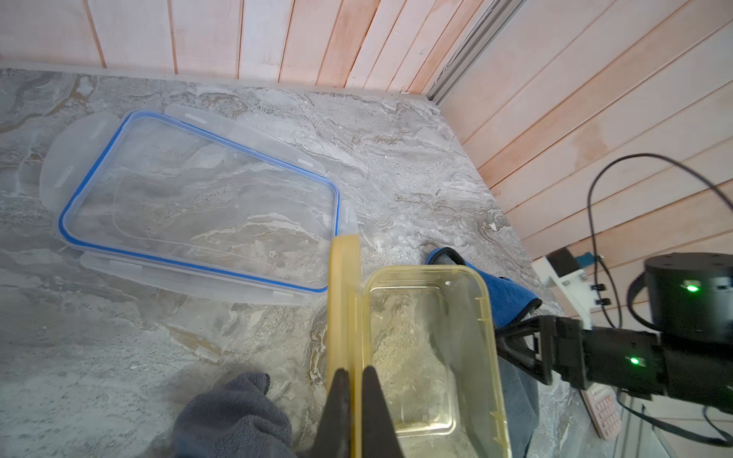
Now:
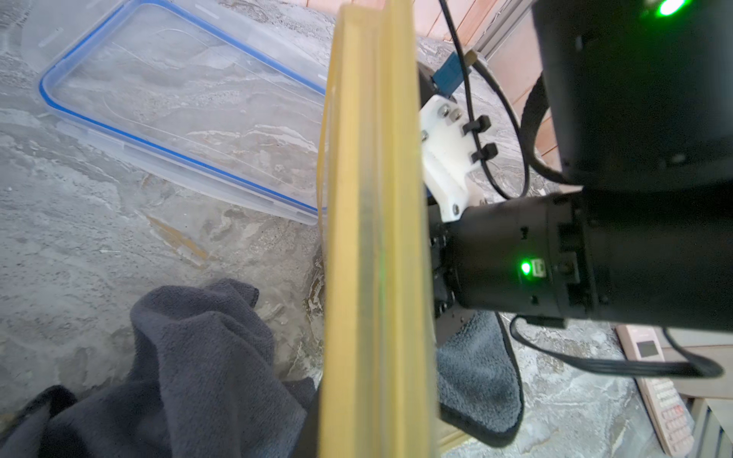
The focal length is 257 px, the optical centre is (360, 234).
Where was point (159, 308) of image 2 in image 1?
[201, 422]
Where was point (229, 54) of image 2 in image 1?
[217, 151]
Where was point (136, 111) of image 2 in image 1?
[143, 227]
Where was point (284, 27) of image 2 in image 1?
[262, 113]
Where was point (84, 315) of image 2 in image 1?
[126, 430]
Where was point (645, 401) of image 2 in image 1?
[583, 397]
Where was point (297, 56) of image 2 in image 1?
[277, 140]
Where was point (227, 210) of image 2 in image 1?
[233, 305]
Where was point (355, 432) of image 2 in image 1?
moved
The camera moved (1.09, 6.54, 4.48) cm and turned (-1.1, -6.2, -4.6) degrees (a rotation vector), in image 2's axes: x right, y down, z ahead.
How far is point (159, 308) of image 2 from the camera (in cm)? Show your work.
Same point in image 1: (201, 422)
Lens distortion: small, but non-square pixels can throw off triangulation
Estimated depth: about 13.7 cm
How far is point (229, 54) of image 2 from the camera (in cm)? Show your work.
Same point in image 1: (217, 151)
Lens distortion: small, but non-square pixels can throw off triangulation
Estimated depth: about 25.9 cm
